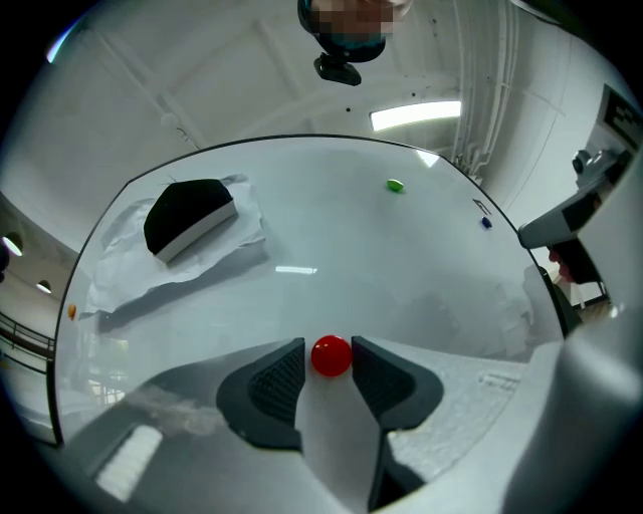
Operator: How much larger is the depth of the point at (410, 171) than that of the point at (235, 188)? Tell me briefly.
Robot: The depth of the point at (410, 171) exceeds that of the point at (235, 188) by 10.5 cm.
